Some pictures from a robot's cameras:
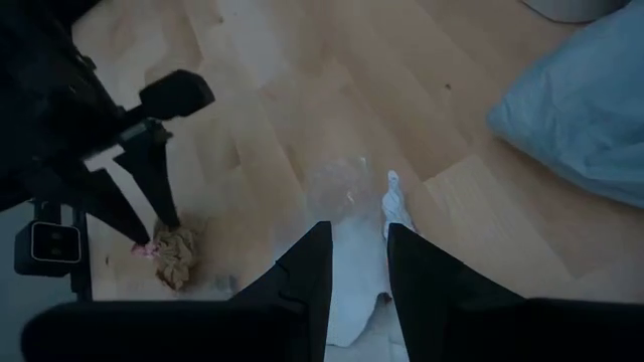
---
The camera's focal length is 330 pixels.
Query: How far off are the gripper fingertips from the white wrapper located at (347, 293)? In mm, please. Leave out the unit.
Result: 118
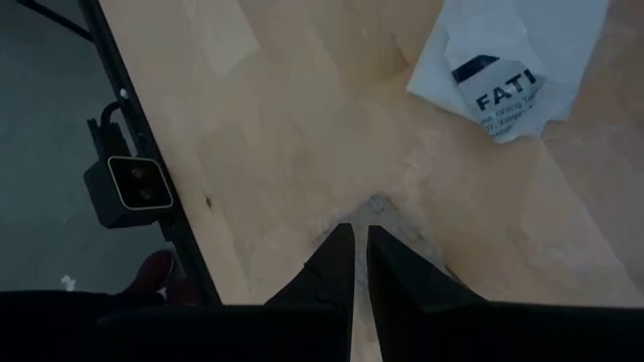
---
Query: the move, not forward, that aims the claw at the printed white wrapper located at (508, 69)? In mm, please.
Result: 96 right, then 51 up
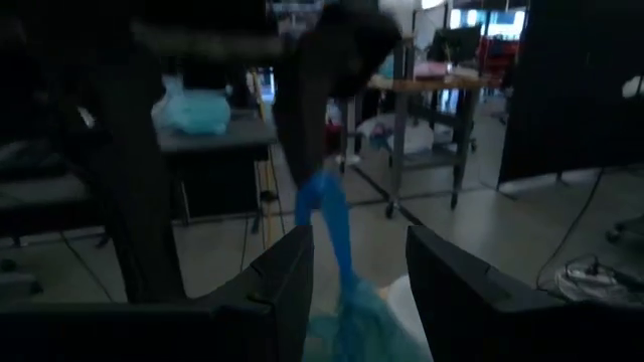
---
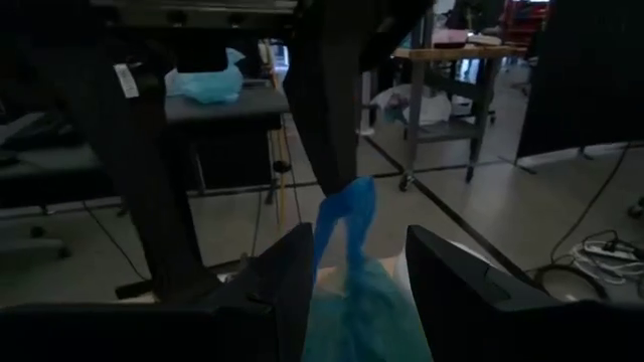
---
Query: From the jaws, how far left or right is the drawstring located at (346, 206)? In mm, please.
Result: 3 left
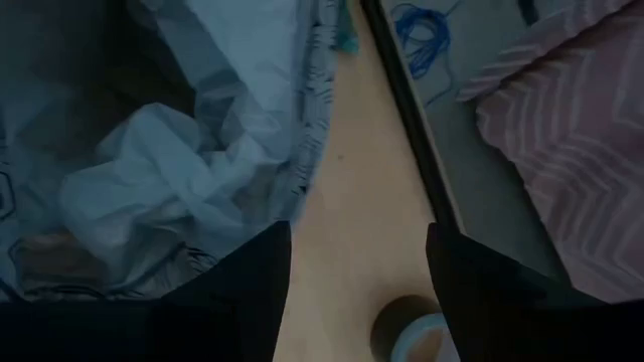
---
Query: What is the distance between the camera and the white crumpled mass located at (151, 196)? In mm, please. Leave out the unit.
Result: 96
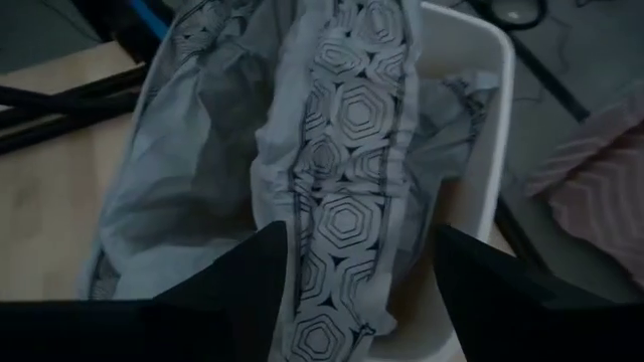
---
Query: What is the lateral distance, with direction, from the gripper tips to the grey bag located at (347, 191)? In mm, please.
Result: 2 left
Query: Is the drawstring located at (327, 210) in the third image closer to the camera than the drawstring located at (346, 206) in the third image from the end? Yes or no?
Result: No
